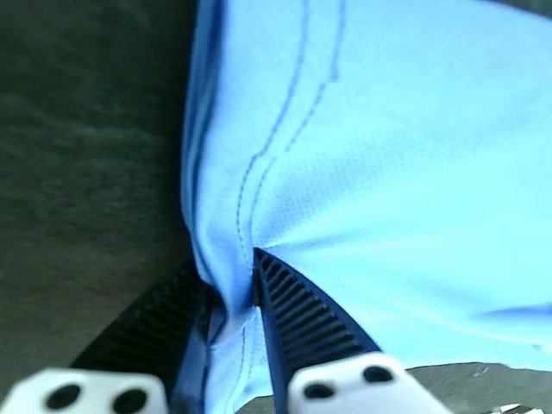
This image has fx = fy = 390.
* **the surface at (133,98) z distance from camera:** 92 millimeters
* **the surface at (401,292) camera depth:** 162 millimeters
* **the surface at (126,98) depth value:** 92 millimeters
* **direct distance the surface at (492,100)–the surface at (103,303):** 138 millimeters
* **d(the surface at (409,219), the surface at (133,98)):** 95 millimeters
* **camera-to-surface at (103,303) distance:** 134 millimeters
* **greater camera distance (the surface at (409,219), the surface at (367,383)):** the surface at (409,219)
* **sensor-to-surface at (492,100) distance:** 115 millimeters
